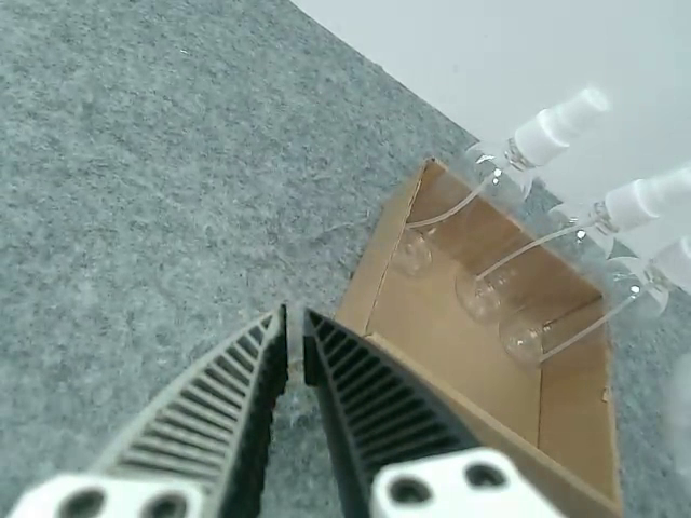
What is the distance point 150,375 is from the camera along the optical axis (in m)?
0.205

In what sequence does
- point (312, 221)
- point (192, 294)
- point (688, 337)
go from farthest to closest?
1. point (688, 337)
2. point (312, 221)
3. point (192, 294)

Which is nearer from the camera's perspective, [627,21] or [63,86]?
[63,86]

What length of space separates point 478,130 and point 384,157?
0.482ft

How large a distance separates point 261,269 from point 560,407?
208 millimetres

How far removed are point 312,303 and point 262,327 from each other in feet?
0.487

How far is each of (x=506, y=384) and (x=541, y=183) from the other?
267 mm

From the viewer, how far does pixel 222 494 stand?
0.245 ft

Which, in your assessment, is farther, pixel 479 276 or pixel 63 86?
pixel 479 276

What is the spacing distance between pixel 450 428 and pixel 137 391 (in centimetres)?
15.4

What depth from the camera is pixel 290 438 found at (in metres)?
0.223

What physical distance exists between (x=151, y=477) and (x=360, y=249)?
0.244m

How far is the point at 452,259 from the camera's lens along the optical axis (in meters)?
0.356

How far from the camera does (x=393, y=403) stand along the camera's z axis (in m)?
0.096

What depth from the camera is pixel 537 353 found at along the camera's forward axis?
350mm

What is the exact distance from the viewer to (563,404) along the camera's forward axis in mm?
312

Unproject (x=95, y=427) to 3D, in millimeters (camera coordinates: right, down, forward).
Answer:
(-94, 63, 185)

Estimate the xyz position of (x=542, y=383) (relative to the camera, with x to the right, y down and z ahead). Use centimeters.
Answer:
(13.6, 8.5, 33.8)

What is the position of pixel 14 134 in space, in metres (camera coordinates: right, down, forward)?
(-0.155, -0.059, 0.230)

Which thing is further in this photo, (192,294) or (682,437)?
(682,437)

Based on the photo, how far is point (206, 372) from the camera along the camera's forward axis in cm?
10.3

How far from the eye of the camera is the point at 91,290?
210 mm

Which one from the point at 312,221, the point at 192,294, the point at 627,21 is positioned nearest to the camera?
the point at 192,294
